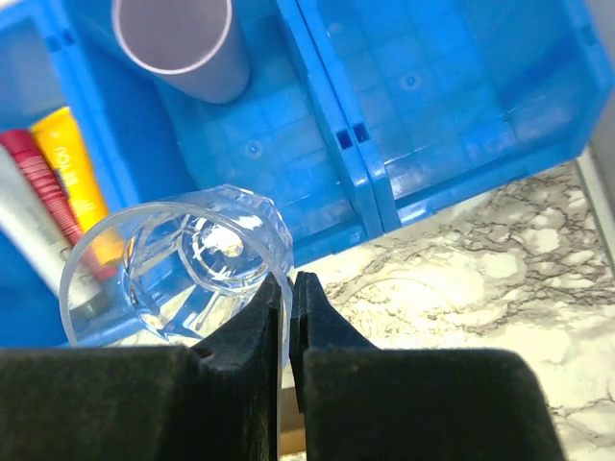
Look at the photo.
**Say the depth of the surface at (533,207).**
33 centimeters.

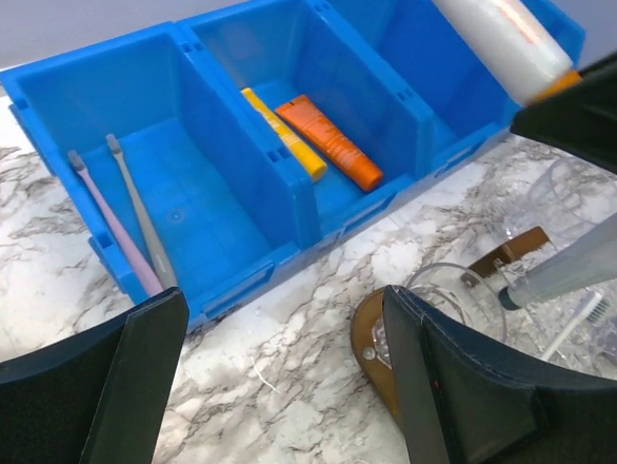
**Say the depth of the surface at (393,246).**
45 centimeters.

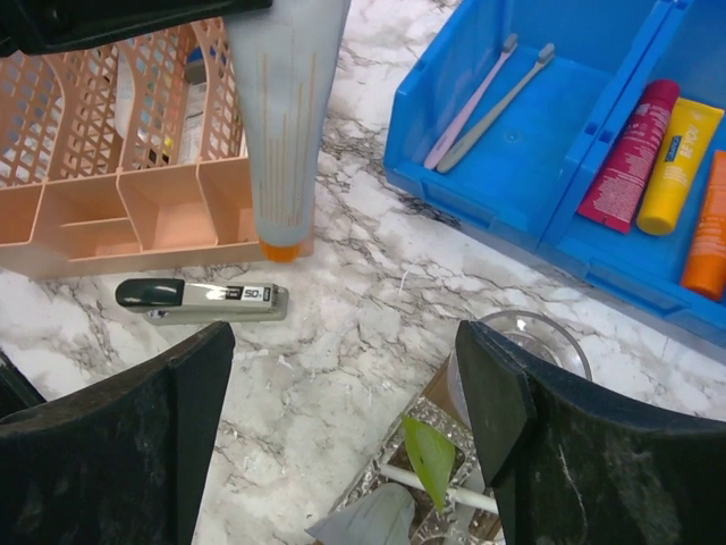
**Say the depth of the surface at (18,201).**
44 centimeters.

